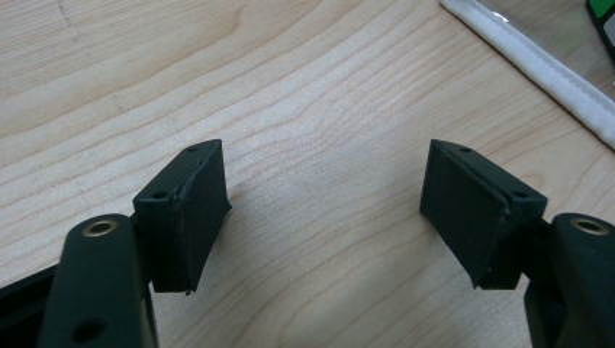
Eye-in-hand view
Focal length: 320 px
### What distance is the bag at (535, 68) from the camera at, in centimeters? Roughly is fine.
13 cm

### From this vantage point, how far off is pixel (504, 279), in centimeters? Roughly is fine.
7 cm

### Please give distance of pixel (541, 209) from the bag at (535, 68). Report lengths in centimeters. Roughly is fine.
10 cm

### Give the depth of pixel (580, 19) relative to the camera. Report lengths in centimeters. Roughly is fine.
15 cm

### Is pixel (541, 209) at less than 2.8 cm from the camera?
no

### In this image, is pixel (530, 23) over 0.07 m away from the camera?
yes

